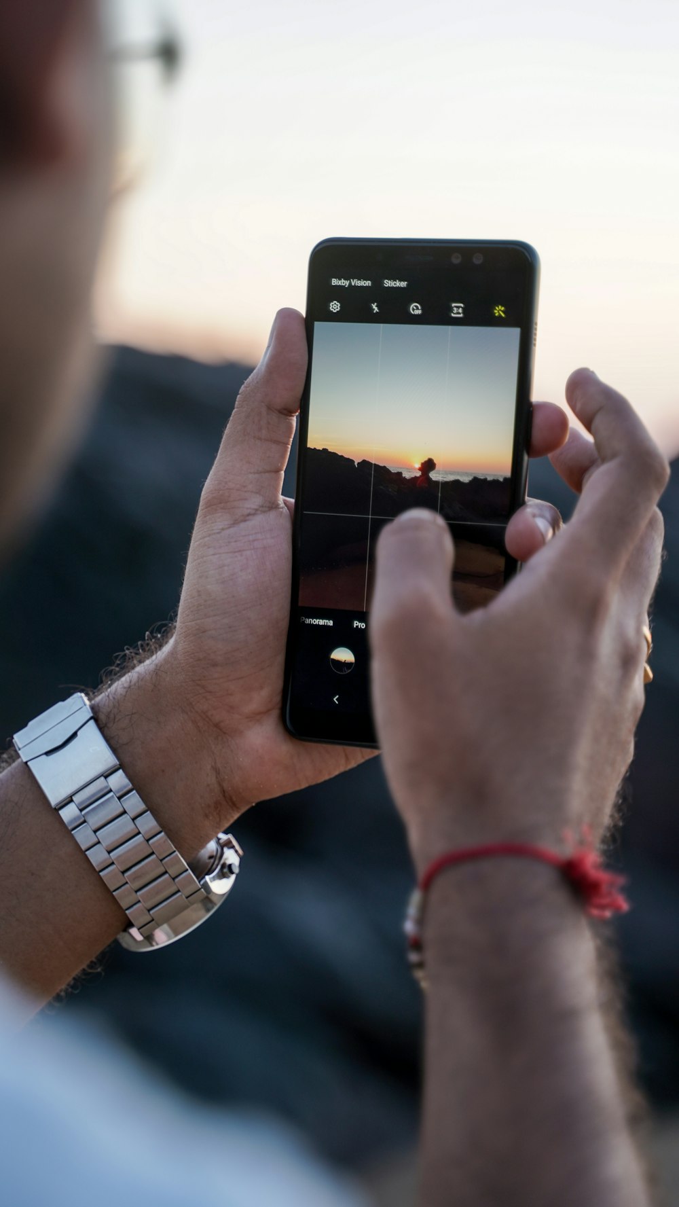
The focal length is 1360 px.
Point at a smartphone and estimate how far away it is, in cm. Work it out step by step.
Position in the image: (403, 442)
Opposite edges: (323, 739), (453, 243)
Span in the image = √((453 − 323)² + (739 − 243)²) = 513 px
True span ≈ 15.9 cm
Distance = focal length × true span ÷ span in the image = 1360 × 15.9 ÷ 513 = 42.2 cm
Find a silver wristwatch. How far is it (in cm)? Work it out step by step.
Position in the image: (123, 831)
Opposite edges: (37, 717), (198, 925)
Span in the image = √((198 − 37)² + (925 − 717)²) = 263 px
True span ≈ 8.1 cm
Distance = focal length × true span ÷ span in the image = 1360 × 8.1 ÷ 263 = 41.9 cm
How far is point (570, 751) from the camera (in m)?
0.287
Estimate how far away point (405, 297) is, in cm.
42.5
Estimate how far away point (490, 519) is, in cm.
41.3
